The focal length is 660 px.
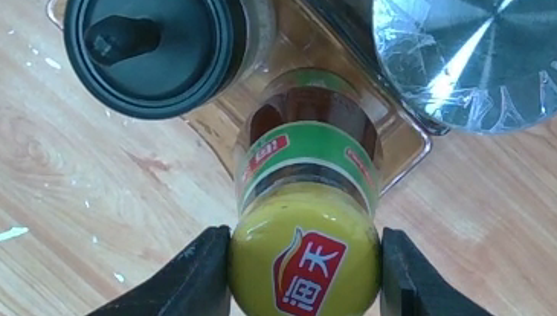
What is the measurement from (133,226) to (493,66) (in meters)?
0.252

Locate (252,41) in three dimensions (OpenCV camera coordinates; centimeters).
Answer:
(-1.0, -4.6, 26.4)

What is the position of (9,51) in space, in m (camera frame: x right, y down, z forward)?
(-0.142, -0.057, 0.361)

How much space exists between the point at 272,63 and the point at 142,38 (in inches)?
5.13

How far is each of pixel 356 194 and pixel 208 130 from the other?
8.47 inches

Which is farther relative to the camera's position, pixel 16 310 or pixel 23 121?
pixel 16 310

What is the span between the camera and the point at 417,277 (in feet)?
0.353

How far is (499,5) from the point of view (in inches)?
6.89

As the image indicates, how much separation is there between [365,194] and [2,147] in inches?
10.97

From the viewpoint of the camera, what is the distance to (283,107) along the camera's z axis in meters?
0.197

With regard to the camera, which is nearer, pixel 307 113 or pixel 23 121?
pixel 307 113

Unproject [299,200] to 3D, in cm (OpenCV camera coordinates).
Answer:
(0.5, 0.9, 13.5)

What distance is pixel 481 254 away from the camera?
14.13 inches

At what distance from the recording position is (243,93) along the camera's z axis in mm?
346

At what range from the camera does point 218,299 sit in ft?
0.411

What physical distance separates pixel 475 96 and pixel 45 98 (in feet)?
0.846

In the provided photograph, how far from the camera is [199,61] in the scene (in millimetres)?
236

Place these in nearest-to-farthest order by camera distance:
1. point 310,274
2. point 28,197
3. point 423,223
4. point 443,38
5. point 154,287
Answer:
point 154,287, point 310,274, point 443,38, point 423,223, point 28,197

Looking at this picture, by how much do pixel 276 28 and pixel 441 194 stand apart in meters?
0.125

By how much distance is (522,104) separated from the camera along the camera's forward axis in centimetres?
18.3

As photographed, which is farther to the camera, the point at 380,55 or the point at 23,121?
the point at 23,121

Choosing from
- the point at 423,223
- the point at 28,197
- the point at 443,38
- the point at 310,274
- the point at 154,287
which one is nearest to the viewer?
the point at 154,287

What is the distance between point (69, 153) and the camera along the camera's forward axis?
14.65 inches
